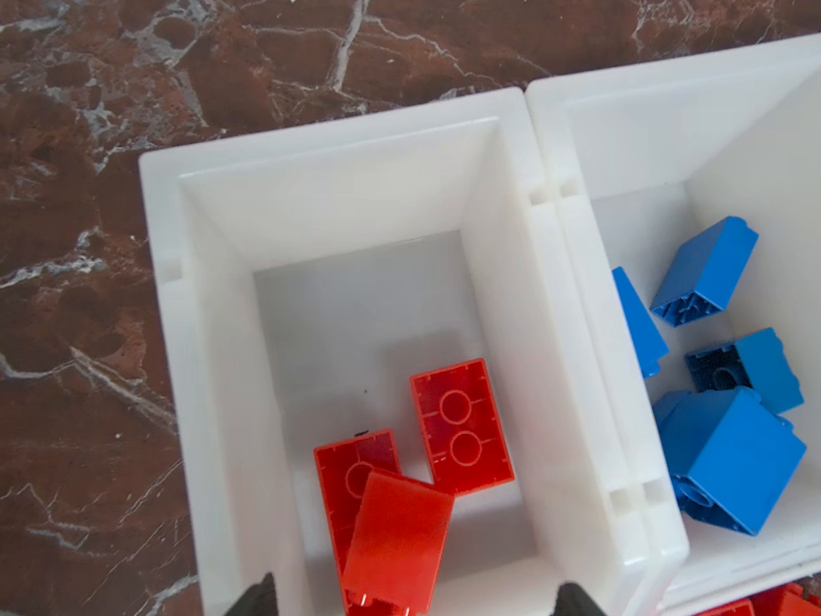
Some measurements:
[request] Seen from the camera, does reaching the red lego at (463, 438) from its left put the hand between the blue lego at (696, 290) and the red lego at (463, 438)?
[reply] no
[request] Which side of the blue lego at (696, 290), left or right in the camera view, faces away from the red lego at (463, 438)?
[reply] right
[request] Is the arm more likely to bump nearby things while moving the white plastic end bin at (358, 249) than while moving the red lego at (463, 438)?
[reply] yes
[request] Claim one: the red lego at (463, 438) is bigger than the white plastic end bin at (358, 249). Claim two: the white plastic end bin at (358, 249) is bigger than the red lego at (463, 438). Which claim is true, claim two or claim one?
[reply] claim two
